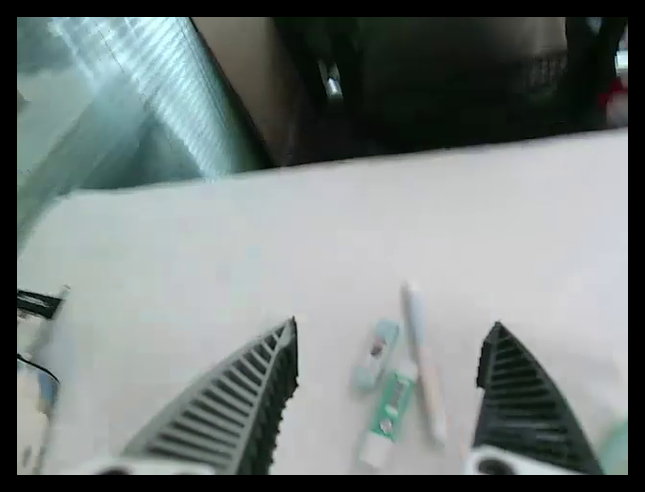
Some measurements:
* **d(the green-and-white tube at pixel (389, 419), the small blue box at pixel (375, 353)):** 5.4 cm
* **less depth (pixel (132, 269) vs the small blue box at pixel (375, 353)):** the small blue box at pixel (375, 353)
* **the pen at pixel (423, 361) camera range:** 34.7 cm
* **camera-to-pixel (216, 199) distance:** 54.5 cm
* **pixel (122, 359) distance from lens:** 41.6 cm
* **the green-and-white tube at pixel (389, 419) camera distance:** 32.0 cm
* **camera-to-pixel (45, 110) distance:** 67.7 cm
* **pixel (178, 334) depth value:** 42.1 cm
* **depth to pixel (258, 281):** 44.3 cm
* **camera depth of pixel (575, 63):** 70.1 cm
